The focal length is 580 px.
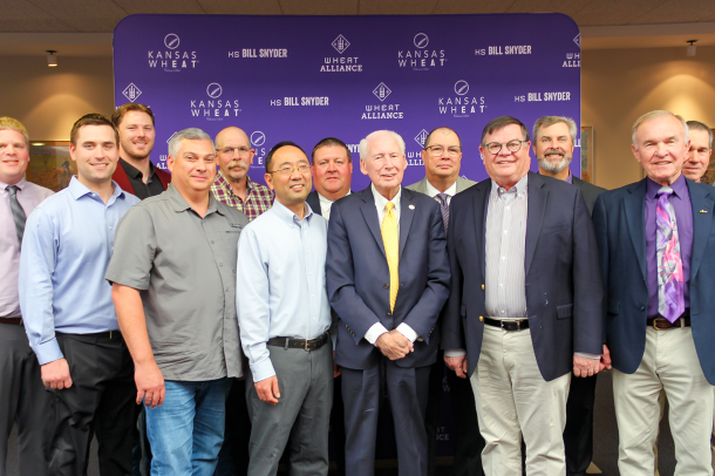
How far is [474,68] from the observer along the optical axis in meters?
4.22

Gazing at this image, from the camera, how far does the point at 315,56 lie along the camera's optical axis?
421 cm

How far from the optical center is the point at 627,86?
8365mm

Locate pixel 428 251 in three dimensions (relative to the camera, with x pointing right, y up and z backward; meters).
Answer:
(0.34, -0.06, -2.75)

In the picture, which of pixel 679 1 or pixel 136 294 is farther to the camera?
pixel 679 1

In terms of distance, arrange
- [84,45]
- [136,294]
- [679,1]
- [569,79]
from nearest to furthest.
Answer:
1. [136,294]
2. [569,79]
3. [679,1]
4. [84,45]

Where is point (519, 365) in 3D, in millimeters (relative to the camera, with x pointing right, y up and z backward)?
(733, -574, -2592)

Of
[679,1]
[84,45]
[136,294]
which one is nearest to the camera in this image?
[136,294]

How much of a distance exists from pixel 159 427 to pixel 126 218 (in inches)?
36.5

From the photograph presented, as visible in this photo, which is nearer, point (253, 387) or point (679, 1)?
point (253, 387)

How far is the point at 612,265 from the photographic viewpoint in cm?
263

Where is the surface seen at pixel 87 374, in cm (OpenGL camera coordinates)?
(-122, -62, -267)

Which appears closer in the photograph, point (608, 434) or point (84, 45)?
point (608, 434)

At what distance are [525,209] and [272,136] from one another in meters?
2.20

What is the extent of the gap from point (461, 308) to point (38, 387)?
2.13 m

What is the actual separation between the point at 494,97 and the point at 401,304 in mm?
2154

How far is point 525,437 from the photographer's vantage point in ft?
8.76

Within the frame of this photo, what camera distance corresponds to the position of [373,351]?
2.67 m

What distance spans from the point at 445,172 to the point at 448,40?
1.40 metres

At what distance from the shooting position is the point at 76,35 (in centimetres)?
768

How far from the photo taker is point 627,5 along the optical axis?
21.6ft

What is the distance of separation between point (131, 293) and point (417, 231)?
1284 millimetres

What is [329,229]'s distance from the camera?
280 cm
